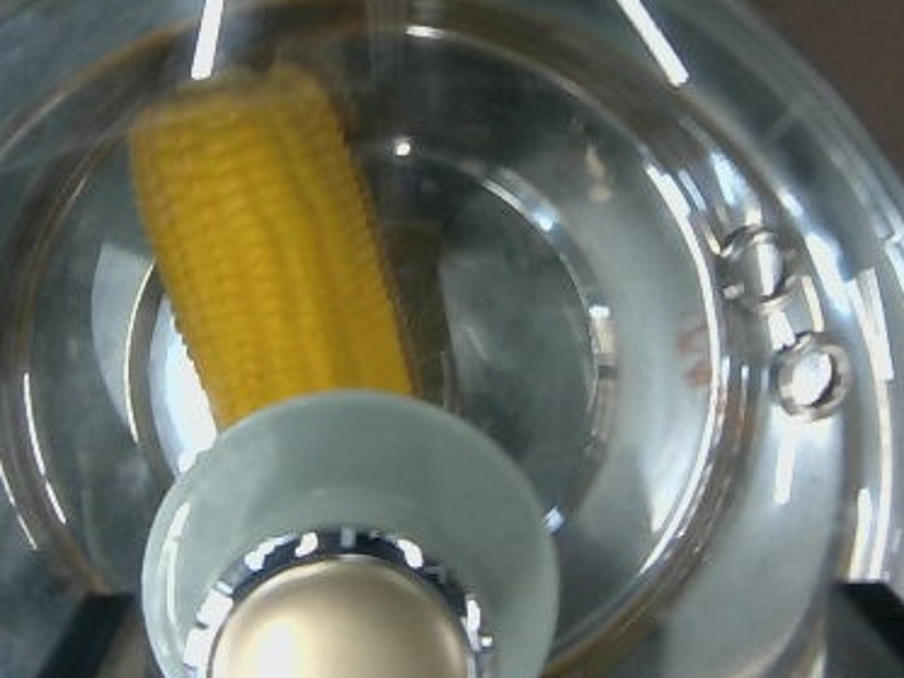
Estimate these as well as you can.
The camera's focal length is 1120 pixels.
right shift needed to reach the corn located at (253, 207)?
A: No B: Yes
=> A
right shift needed to reach the pot located at (672, 306)?
A: No B: Yes
=> B
Give the along-axis distance from the fingertip plane to the corn located at (253, 207).
A: 89.0 centimetres B: 9.1 centimetres C: 41.6 centimetres D: 19.4 centimetres
=> B
After a 5.3 centimetres push forward along its pointing axis, is the end effector still shy of the pot located at (672, 306)?
A: No B: Yes
=> B
